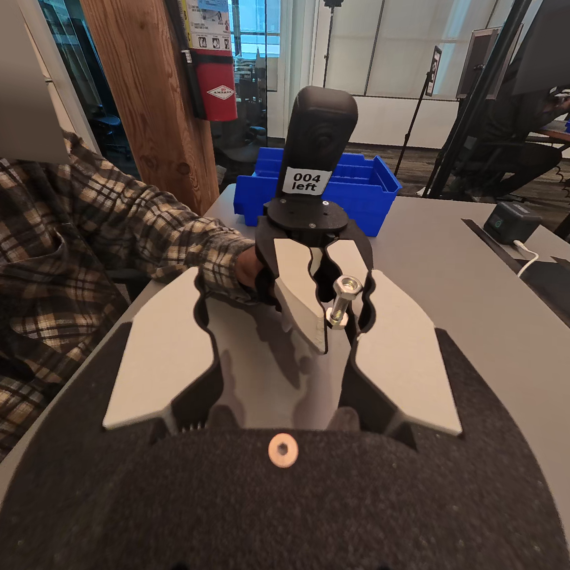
Of the two, the black box @ x=508, y=222 and the spot at x=47, y=175, the farther is the black box @ x=508, y=222.
In terms of distance to the camera, between the spot at x=452, y=411 and the bolt @ x=340, y=303 the larger belongs to the bolt @ x=340, y=303.
Of the spot at x=129, y=47 and the blue bin @ x=364, y=197, the camera is farther from the spot at x=129, y=47.
